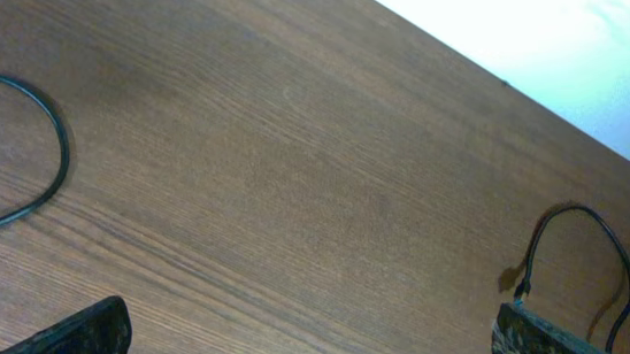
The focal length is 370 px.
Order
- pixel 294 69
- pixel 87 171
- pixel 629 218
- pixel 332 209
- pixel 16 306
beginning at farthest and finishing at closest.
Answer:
pixel 629 218 → pixel 294 69 → pixel 332 209 → pixel 87 171 → pixel 16 306

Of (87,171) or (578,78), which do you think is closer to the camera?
(87,171)

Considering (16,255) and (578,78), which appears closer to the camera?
(16,255)

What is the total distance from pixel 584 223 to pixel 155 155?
53.7 centimetres

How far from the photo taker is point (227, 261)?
12.52 inches

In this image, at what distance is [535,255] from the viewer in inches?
17.53

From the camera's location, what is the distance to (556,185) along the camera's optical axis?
50.2 centimetres

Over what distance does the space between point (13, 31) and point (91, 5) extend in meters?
0.07

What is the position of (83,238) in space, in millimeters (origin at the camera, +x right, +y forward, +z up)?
(-179, 285, -48)

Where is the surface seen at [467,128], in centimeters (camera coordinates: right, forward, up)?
(19.5, 47.8, 6.3)

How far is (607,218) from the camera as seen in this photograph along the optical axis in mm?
518

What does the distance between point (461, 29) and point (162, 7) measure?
366 millimetres

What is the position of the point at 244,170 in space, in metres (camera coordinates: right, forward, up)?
(-0.067, 0.351, 0.006)

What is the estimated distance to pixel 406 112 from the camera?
1.476 ft

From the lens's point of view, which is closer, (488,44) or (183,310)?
(183,310)

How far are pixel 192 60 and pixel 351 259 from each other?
0.822 ft

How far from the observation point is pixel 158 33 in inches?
14.48

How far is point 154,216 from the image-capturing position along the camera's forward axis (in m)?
0.31

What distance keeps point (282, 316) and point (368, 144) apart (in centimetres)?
20.2

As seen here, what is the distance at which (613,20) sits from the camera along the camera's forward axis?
419 millimetres

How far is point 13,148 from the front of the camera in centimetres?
28.9

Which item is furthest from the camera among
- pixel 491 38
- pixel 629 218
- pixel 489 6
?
pixel 629 218

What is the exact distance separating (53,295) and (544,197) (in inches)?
21.28
